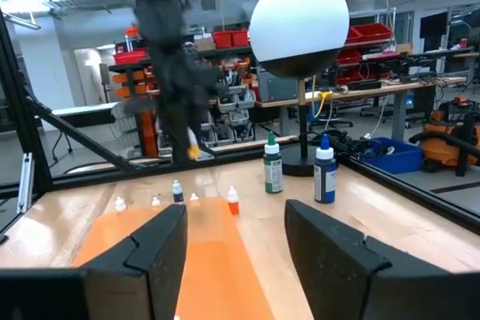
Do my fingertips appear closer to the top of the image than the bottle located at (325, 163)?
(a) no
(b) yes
a
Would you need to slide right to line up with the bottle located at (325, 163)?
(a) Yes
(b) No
a
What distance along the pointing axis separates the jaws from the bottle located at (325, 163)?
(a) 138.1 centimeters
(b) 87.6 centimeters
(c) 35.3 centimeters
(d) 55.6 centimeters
c
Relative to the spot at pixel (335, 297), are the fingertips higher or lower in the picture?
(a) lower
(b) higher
b
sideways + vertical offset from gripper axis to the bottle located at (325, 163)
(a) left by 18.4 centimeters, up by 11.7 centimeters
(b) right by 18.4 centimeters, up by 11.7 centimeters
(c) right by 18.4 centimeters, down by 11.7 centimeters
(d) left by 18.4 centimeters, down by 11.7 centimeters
c
